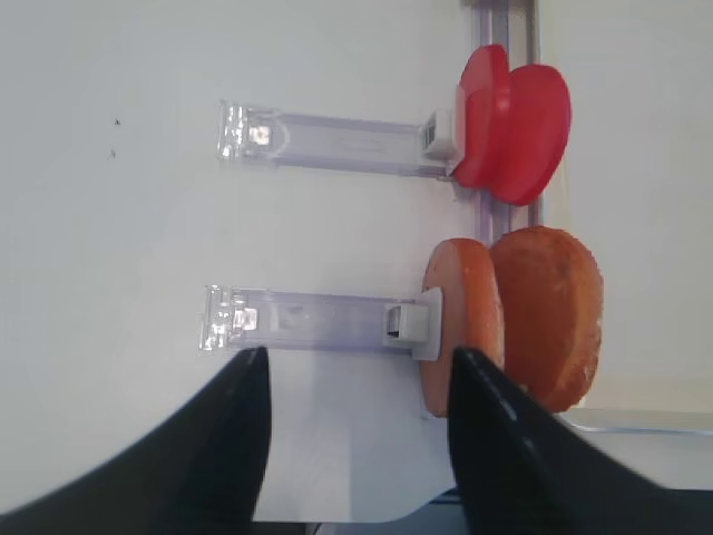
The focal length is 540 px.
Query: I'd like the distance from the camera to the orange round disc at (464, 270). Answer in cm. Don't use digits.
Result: twenty-five centimetres
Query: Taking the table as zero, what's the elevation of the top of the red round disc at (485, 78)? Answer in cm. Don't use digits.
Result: eight centimetres
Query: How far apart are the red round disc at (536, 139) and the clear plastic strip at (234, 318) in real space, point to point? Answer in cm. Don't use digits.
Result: twenty centimetres
